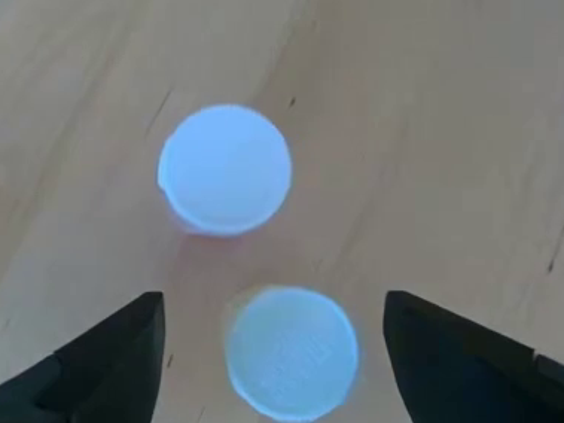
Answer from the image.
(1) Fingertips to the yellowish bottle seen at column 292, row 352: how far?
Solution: 1.7 centimetres
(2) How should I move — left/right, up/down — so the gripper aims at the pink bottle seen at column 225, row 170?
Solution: left: 1.0 centimetres and up: 3.5 centimetres
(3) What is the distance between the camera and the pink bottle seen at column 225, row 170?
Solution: 9.4 centimetres
